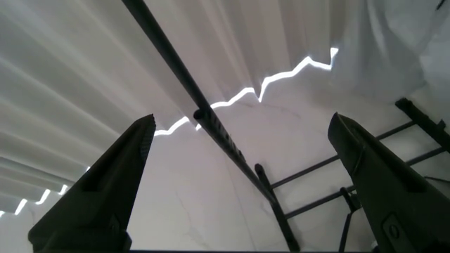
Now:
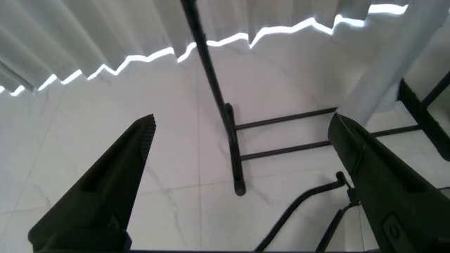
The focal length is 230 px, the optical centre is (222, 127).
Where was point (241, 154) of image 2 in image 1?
[285, 212]
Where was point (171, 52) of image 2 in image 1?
[187, 120]
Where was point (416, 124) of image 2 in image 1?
[440, 146]
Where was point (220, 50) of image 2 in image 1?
[232, 109]
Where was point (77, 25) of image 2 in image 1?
[103, 125]
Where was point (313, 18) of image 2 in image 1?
[308, 57]
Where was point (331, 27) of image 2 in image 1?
[329, 62]
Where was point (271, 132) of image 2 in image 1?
[304, 183]
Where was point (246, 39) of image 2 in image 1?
[253, 92]
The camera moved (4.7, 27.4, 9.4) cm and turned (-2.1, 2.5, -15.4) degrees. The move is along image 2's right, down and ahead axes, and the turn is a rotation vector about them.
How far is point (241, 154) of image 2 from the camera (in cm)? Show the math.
Same point in image 1: (285, 212)
Lens distortion: small
With the camera's turn undone = (285, 212) rotated by (2.1, -2.5, 15.4) degrees = (251, 214)
Parallax in y = 214 - 154 = 60 px
Pixels from centre = 214 - 127 = 87 px
Depth = (focal length * move down - pixels from centre * move ahead) / parallax = (230 * 27.4 - 87 * 9.4) / 60 = (6302 - 817.8) / 60 = 5484.2 / 60 = 91.4 cm
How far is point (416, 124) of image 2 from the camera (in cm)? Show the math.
Same point in image 1: (440, 146)
Lens distortion: small
With the camera's turn undone = (440, 146) rotated by (2.1, -2.5, 15.4) degrees = (409, 190)
Parallax in y = 190 - 124 = 66 px
Pixels from centre = 190 - 127 = 63 px
Depth = (focal length * move down - pixels from centre * move ahead) / parallax = (230 * 27.4 - 63 * 9.4) / 66 = (6302 - 592.2) / 66 = 5709.8 / 66 = 86.5 cm
